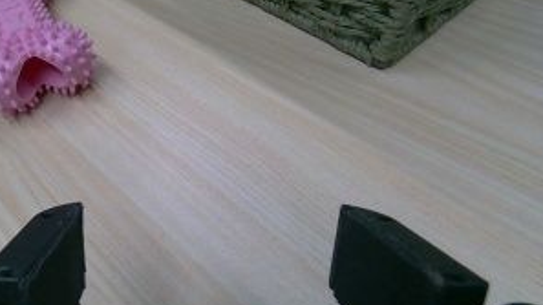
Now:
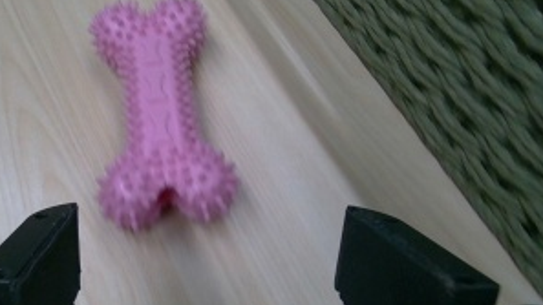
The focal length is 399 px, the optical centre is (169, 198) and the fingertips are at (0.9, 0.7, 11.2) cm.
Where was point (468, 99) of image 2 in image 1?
out of view
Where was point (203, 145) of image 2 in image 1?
[55, 22]
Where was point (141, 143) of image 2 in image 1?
[2, 35]
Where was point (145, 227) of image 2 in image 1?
[25, 108]
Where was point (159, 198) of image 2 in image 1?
[28, 71]
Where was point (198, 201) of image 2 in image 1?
[62, 64]
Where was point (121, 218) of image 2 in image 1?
[1, 101]
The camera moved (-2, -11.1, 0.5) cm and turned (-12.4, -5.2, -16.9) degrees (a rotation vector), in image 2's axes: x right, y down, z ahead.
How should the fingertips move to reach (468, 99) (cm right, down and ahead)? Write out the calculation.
Same point in image 1: out of view, so can't triangulate
Estimated depth ~ 15.4 cm
Right of the camera ~ 11.7 cm
Down from the camera ~ -3.9 cm
Offset = (right, down, depth) - fingertips = (11.7, -3.9, 15.4) - (0.9, 0.7, 11.2) = (10.8, -4.6, 4.2) cm
Between the fingers? no
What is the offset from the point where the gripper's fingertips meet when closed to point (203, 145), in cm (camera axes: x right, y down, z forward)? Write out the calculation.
Same point in image 1: (55, 22)
Lens distortion: small
With the camera's turn undone = (55, 22) rotated by (12.4, 5.2, 16.9) degrees = (156, -114)
Shift in y = -114 - 145 = -259 px
Pixels from centre = -114 - 198 = -312 px
Depth = (focal length * move down - pixels from centre * move ahead) / shift = (399 * (-11.1) - (-312) * 0.5) / (-259) = (-4428.9 - (-156)) / (-259) = -4272.9 / (-259) = 16.5 cm
Right of the camera = (x - centre x) * depth / focal length = (203 - 169) * 16.5 / 399 = 1.4 cm
Down from the camera = (y - centre y) * depth / focal length = (145 - 198) * 16.5 / 399 = -2.2 cm
Offset = (right, down, depth) - fingertips = (1.4, -2.2, 16.5) - (0.9, 0.7, 11.2) = (0.5, -2.9, 5.3) cm
Between the fingers? no
